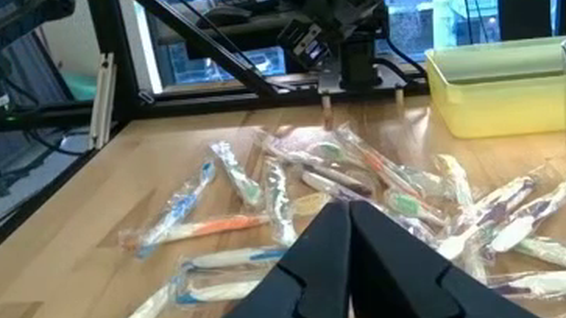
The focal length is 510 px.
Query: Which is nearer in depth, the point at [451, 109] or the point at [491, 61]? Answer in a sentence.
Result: Of the point at [451, 109] and the point at [491, 61], the lower depth value goes to the point at [451, 109].
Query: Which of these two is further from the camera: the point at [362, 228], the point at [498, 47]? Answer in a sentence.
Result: From the camera's viewpoint, the farther of the point at [362, 228] and the point at [498, 47] is the point at [498, 47].
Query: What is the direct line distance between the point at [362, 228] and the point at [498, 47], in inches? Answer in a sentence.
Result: The Euclidean distance from the point at [362, 228] to the point at [498, 47] measures 28.0 in.
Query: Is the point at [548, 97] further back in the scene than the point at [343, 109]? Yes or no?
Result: No
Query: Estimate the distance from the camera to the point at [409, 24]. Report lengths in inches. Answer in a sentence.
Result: Seen from the camera, the point at [409, 24] lies at a depth of 141.1 in.
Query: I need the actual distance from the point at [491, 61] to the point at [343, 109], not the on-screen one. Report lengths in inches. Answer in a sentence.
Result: The 3D distance between the point at [491, 61] and the point at [343, 109] comes to 8.9 in.
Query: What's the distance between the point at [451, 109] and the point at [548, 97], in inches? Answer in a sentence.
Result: Between the point at [451, 109] and the point at [548, 97], the distance is 4.1 in.
